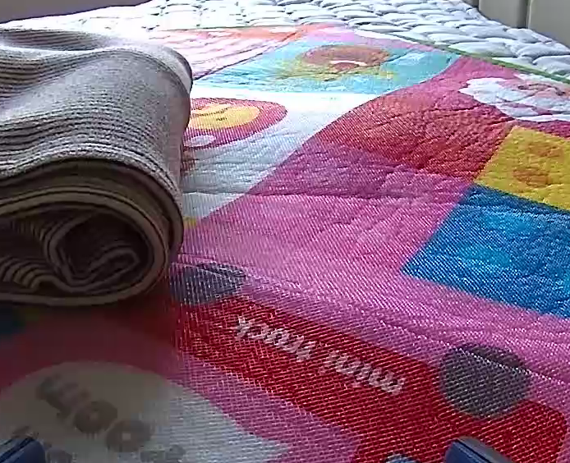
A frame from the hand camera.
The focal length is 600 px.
**Question:** Camera distance of the point at x=244, y=61?
[A] 0.601 m
[B] 1.245 m
[C] 2.579 m
**Answer:** A

**Question:** What is the distance between the point at x=263, y=361 and the point at x=557, y=38, measured point to point?
[A] 0.127 m
[B] 0.232 m
[C] 0.766 m
[D] 0.421 m
**Answer:** C

**Question:** distance from camera to the point at x=232, y=61?
[A] 4.797 m
[B] 2.402 m
[C] 1.202 m
[D] 0.602 m
**Answer:** D

**Question:** Where along the depth axis is the point at x=380, y=414, counting from the camera?
[A] 0.163 m
[B] 0.077 m
**Answer:** A

**Question:** How far would I have to move to get from the point at x=317, y=194 to the point at x=232, y=61 in a straight line?
[A] 0.345 m
[B] 0.174 m
**Answer:** A

**Question:** From this vantage point, how far off is the point at x=317, y=194?
[A] 0.139 m
[B] 0.064 m
[C] 0.300 m
**Answer:** C

**Question:** Please verify whether the lens is less than 0.1 m from the point at x=245, y=392.
[A] No
[B] Yes
**Answer:** A

